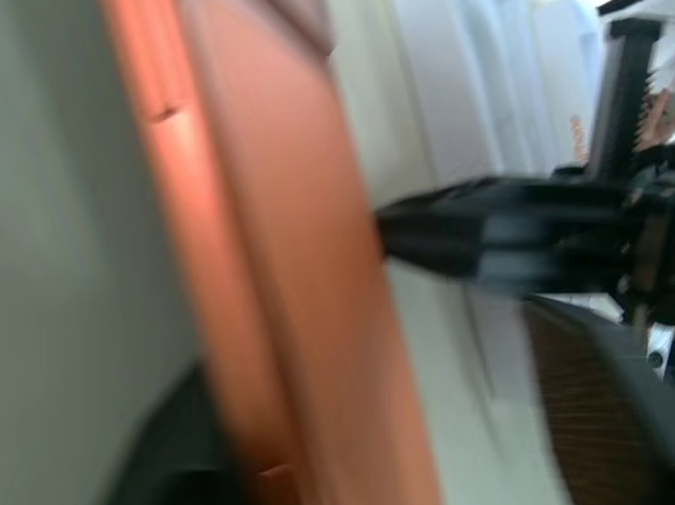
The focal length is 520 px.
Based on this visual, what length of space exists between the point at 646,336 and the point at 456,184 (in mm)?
70

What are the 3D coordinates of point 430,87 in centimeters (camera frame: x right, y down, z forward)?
(3.8, -6.7, 20.7)

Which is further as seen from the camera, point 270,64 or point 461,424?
point 461,424

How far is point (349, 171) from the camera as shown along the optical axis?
0.134 meters

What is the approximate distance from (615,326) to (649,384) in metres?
0.014

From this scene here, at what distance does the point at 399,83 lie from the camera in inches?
7.50

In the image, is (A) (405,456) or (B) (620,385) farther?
(A) (405,456)

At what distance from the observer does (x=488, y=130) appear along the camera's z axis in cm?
23.5

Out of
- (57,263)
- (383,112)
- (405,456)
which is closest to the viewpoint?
(57,263)

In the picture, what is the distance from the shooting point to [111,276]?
0.087 m

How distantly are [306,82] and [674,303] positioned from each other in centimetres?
11.3

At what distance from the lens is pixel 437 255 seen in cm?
13.3

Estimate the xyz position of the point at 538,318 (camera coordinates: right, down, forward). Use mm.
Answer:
(38, 13, 96)

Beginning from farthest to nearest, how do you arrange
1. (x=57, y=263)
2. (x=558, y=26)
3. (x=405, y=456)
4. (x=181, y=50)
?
(x=558, y=26), (x=405, y=456), (x=57, y=263), (x=181, y=50)

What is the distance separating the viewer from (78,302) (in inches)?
3.23

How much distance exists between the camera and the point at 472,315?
0.207 meters

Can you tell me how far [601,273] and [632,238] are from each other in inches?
0.51

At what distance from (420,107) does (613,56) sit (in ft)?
0.228

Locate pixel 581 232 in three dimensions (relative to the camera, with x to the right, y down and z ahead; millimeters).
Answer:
(67, -6, 138)

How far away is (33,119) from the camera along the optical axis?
83 mm

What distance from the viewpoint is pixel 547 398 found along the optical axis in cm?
8.6

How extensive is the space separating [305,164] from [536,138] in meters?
0.231

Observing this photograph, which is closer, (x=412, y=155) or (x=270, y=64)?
(x=270, y=64)
